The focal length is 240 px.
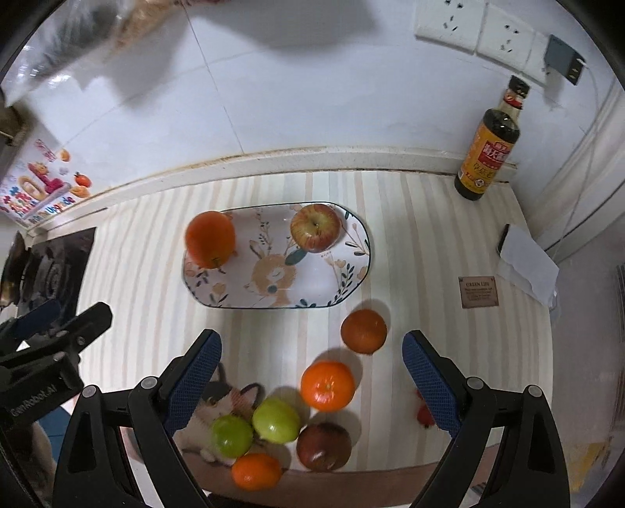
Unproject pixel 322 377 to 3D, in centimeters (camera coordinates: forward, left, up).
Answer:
(24.3, -1.3, -12.1)

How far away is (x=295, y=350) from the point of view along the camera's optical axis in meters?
0.30

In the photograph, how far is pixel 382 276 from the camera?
32.6cm

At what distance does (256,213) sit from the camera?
0.36 meters

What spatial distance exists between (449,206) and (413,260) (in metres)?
0.13

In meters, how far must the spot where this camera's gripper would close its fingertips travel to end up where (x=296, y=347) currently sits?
0.19

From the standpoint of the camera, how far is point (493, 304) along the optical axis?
290 mm

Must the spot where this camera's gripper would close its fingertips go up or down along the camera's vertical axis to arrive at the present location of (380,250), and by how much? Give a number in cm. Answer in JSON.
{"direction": "up", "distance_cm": 5.9}

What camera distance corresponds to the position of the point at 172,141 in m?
0.33

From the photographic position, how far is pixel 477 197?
34.3cm

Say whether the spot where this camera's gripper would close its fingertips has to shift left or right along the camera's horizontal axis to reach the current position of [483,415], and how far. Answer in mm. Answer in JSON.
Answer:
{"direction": "right", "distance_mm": 52}

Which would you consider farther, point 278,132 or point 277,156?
point 277,156

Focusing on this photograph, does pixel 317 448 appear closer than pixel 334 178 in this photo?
Yes

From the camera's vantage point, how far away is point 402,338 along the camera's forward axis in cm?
29.2

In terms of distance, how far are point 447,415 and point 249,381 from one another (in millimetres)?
283

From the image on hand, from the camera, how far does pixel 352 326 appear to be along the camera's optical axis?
0.26 m

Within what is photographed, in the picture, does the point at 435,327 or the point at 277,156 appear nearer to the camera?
the point at 435,327

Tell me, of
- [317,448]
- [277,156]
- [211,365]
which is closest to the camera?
[211,365]

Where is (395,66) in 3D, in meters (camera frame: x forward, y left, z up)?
(0.216, -0.109, 0.257)

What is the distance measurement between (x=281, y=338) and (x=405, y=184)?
321 millimetres

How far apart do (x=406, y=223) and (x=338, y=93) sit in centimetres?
22.0

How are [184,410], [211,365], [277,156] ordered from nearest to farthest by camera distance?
[184,410]
[211,365]
[277,156]

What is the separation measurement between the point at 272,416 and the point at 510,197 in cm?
56.6

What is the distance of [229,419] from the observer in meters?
0.24

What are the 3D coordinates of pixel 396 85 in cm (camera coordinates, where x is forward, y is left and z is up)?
(24.5, -11.7, 24.6)

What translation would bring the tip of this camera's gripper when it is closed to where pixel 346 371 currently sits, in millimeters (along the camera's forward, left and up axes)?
(121, -39, -81)

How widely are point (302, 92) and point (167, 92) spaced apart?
201 mm
